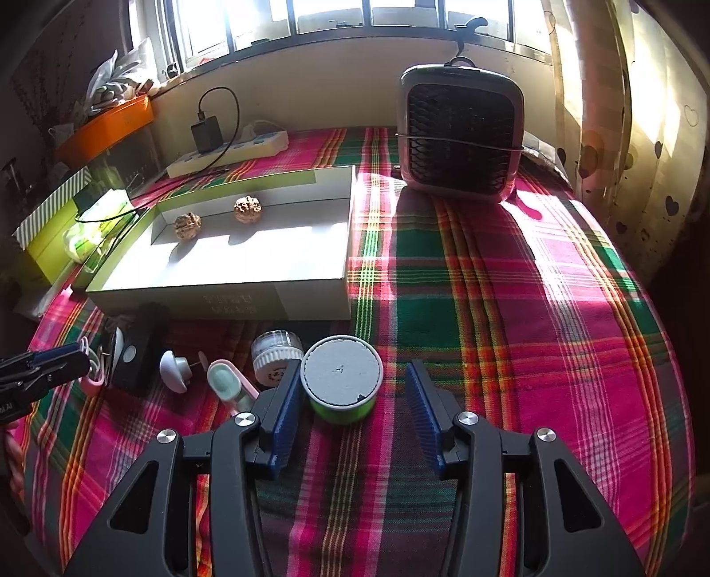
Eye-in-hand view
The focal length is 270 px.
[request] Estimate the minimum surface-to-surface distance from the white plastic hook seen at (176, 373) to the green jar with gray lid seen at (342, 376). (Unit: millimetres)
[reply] 74
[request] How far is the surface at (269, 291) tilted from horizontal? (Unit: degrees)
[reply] 88
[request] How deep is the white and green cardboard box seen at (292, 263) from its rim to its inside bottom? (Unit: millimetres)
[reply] 34
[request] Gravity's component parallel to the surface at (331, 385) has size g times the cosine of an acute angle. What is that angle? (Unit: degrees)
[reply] 81
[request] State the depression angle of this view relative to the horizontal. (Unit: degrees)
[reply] 47
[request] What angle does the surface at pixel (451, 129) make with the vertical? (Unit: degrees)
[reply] 7
